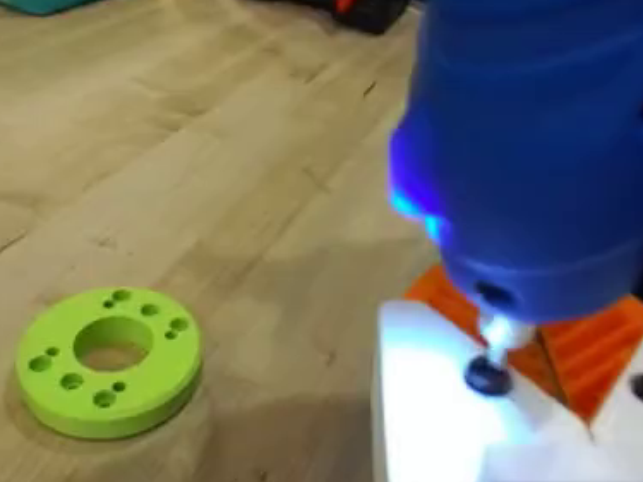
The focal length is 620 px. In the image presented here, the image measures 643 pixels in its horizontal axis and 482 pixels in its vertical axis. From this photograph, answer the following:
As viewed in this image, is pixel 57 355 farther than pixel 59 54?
No

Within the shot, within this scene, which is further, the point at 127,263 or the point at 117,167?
the point at 117,167

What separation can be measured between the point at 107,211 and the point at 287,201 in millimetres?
131

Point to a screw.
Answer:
[489,373]

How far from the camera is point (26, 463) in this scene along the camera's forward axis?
29.4 centimetres

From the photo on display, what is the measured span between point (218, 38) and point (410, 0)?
376 millimetres

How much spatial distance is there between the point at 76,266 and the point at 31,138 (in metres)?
0.160

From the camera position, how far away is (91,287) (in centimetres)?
38.6

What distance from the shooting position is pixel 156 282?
398 mm

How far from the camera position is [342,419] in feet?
1.112

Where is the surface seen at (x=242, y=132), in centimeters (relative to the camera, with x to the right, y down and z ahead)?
(-7.1, -9.7, 56.3)

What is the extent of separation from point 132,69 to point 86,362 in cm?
37.9

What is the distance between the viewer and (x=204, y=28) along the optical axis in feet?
2.457

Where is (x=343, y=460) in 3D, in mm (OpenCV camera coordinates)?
(12, 111, 320)

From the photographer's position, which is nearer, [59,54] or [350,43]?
[59,54]

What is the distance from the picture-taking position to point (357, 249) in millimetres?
456

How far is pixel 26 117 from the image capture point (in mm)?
522

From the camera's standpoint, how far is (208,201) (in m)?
0.473
